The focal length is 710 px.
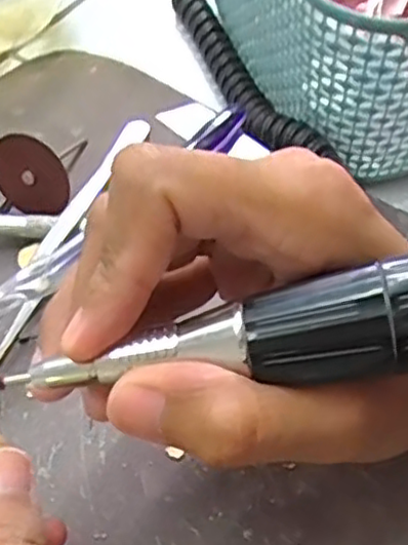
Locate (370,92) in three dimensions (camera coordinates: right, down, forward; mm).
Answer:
(61, -64, 266)

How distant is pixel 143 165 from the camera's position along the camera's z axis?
0.156 metres

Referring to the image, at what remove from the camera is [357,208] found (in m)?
0.169

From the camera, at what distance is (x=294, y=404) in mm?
156

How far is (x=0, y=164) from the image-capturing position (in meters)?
0.293

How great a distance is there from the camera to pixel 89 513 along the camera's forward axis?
0.723 feet

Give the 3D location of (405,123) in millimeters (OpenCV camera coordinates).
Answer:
(78, -56, 280)

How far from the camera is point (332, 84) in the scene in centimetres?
27.0

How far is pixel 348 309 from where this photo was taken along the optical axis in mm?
152

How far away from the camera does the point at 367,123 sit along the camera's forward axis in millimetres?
277

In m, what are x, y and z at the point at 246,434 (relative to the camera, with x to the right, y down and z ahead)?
(0.009, 0.035, 0.150)

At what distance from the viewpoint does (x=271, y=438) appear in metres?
0.151
